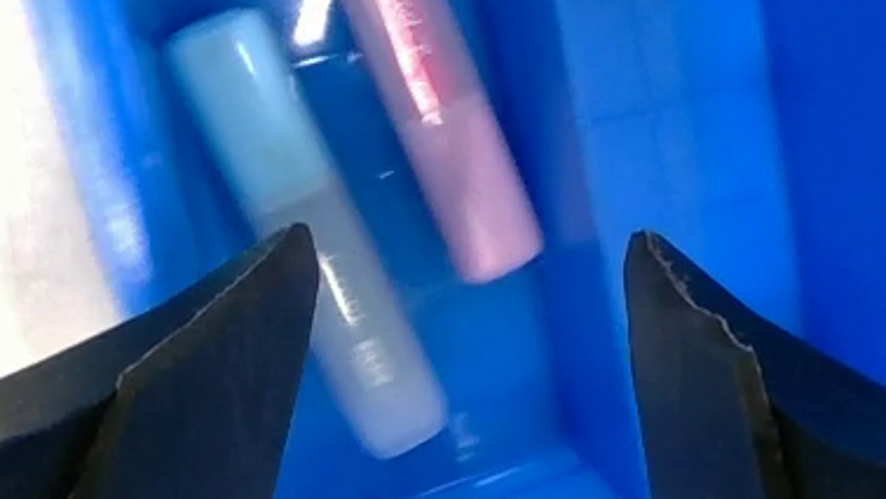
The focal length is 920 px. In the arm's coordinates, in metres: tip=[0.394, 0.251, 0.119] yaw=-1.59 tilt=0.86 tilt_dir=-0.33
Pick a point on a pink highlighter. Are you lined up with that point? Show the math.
Pink highlighter: at (413, 80)
Going straight down, the gripper lands at: (360, 189)
Gap right in the picture ~ 0.008 m
Gap up in the picture ~ 0.028 m
Picture right, in the arm's axes = (cos(yaw), sin(yaw)) = (cos(-1.59), sin(-1.59)) = (-0.019, -1.000)
Picture up, in the arm's axes = (-sin(yaw), cos(yaw)) = (1.000, -0.019)
Move = gap right * picture right + gap up * picture up = 0.008 * (-0.019, -1.000) + 0.028 * (1.000, -0.019) = (0.028, -0.009) m
Goal = tip + move = (0.394, 0.251) + (0.028, -0.009) = (0.422, 0.242) m
Distance to move = sqrt(0.028**2 + (-0.009)**2) = 0.029 m
Lined up (within 0.02 m)? 0.029 >= 0.02, so no
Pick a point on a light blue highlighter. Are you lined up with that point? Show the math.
Light blue highlighter: at (254, 106)
Going straight down, the gripper lands at: (360, 189)
Gap right in the picture ~ -0.027 m
Gap up in the picture ~ 0.022 m
Picture right, in the arm's axes = (cos(yaw), sin(yaw)) = (cos(-1.59), sin(-1.59)) = (-0.019, -1.000)
Picture up, in the arm's axes = (-sin(yaw), cos(yaw)) = (1.000, -0.019)
Move = gap right * picture right + gap up * picture up = -0.027 * (-0.019, -1.000) + 0.022 * (1.000, -0.019) = (0.023, 0.027) m
Goal = tip + move = (0.394, 0.251) + (0.023, 0.027) = (0.417, 0.278) m
Distance to move = sqrt(0.023**2 + 0.027**2) = 0.035 m
Lined up (within 0.02 m)? 0.035 >= 0.02, so no
